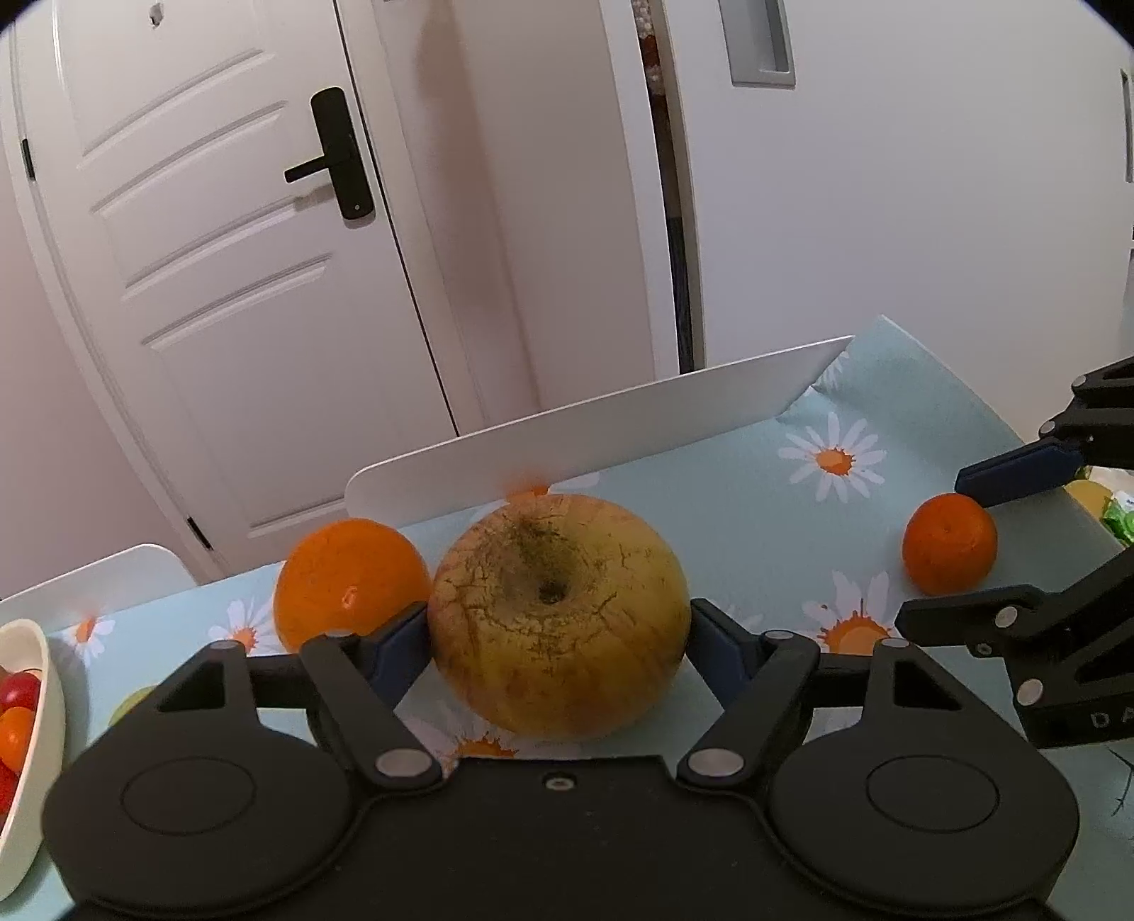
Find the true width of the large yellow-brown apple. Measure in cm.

6.6 cm.

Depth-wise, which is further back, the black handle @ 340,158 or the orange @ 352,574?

The black handle.

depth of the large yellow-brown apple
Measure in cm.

12.5 cm.

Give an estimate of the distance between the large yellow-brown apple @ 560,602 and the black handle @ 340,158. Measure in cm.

100.2 cm.

